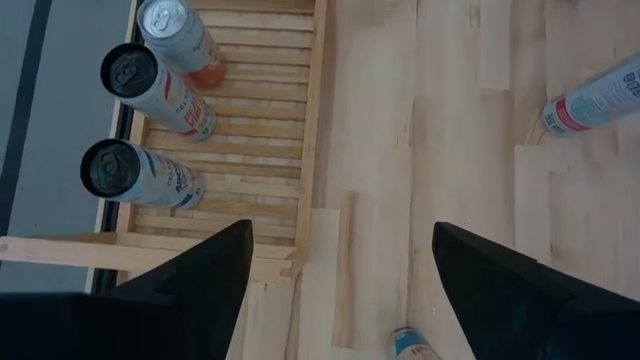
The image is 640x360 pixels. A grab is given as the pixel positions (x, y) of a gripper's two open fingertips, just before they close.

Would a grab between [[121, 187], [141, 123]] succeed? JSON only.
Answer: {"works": false, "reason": "finger_hits_object"}

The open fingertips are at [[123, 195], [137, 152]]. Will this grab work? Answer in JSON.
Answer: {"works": false, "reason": "too_narrow"}

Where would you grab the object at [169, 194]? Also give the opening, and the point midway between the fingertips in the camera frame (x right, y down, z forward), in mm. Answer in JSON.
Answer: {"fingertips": [[117, 211], [143, 137]], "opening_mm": 77, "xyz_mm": [-189, -9, 317]}

